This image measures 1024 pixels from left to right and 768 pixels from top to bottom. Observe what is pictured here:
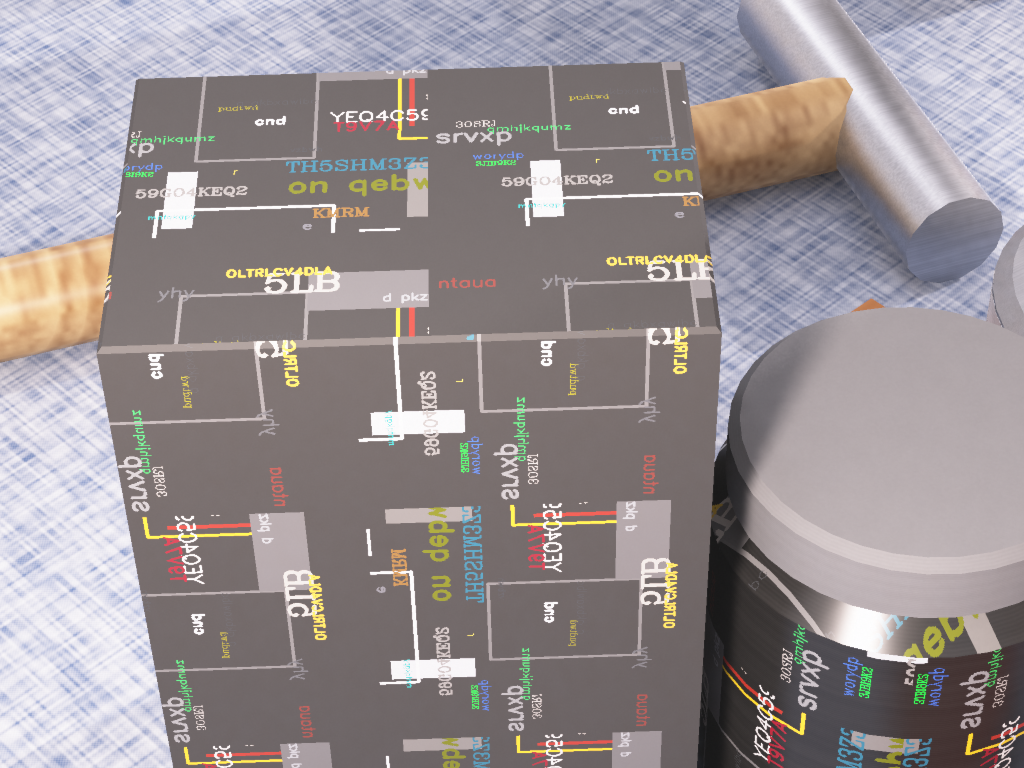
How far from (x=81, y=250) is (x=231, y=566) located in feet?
0.686

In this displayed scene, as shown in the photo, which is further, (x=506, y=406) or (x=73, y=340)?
(x=73, y=340)

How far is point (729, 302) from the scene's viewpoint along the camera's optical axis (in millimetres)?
603

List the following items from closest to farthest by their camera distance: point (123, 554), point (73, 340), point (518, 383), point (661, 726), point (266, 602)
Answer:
1. point (518, 383)
2. point (266, 602)
3. point (661, 726)
4. point (123, 554)
5. point (73, 340)

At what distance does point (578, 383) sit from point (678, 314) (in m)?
0.019

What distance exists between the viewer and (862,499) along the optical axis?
0.407 meters

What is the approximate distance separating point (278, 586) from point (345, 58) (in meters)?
0.314

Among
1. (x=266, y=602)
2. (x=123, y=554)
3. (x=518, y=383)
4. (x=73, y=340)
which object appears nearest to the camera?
(x=518, y=383)

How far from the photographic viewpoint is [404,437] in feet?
1.225

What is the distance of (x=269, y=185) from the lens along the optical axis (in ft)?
1.270

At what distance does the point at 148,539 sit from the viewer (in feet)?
1.271

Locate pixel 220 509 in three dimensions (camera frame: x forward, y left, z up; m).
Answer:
(0.383, 0.047, -0.020)

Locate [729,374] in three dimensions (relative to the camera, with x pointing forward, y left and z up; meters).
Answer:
(0.584, -0.053, 0.002)

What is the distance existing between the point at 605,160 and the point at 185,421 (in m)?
0.081

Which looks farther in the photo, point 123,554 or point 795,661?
point 123,554

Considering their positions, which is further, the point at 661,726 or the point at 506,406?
the point at 661,726

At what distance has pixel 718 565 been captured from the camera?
43.0 centimetres

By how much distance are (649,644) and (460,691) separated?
0.035 metres

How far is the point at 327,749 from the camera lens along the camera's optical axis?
426 millimetres

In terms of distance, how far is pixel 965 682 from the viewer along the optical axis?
1.353 feet

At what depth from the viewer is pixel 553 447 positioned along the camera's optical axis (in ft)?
1.233

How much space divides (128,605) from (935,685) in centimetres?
19.9

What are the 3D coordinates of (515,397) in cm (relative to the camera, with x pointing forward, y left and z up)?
(36.8, -0.1, -0.2)
